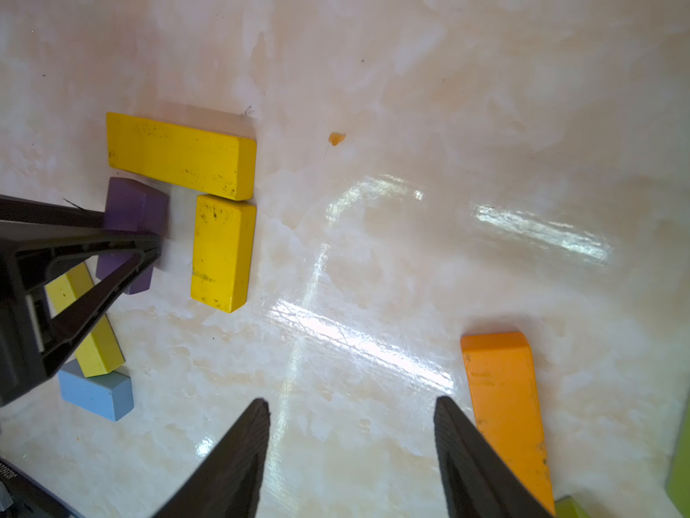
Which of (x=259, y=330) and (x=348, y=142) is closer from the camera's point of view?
(x=348, y=142)

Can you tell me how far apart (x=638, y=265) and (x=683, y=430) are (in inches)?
2.88

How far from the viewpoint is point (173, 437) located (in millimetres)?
234

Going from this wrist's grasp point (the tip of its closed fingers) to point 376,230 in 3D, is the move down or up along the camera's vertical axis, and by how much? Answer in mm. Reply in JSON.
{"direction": "up", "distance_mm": 63}

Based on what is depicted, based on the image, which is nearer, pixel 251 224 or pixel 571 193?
pixel 571 193

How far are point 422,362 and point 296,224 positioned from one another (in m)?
0.10

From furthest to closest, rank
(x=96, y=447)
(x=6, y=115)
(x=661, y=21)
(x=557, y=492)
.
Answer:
1. (x=96, y=447)
2. (x=6, y=115)
3. (x=557, y=492)
4. (x=661, y=21)

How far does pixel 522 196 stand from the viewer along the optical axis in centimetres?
12.9

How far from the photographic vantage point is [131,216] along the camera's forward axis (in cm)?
17.3

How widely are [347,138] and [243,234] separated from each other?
74 mm

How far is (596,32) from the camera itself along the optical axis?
110 mm

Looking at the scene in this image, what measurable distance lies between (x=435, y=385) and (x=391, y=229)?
84mm

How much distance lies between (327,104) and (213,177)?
7.0 centimetres

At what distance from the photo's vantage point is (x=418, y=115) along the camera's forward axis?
134 mm

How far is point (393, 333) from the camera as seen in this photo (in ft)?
0.53

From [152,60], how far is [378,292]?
0.18 metres

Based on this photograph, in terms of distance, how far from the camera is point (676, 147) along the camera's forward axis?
0.363ft

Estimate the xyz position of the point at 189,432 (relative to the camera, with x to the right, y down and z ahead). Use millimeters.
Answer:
(-121, 125, 228)

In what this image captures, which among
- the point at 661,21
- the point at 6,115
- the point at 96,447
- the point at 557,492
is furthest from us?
the point at 96,447

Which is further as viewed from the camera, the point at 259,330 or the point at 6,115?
the point at 6,115

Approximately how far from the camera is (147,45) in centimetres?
16.7

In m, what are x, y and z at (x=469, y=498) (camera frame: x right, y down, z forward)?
(0.033, 0.059, 0.078)

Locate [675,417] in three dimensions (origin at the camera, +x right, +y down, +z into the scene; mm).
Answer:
(147, 66, 130)

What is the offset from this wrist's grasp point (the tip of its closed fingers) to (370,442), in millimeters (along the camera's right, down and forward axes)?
(15, 56, 84)

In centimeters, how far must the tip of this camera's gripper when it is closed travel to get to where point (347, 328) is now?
7.3

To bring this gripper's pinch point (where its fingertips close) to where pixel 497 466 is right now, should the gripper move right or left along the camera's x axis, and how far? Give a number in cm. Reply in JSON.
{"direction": "right", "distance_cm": 3.4}

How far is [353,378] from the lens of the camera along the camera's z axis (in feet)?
0.57
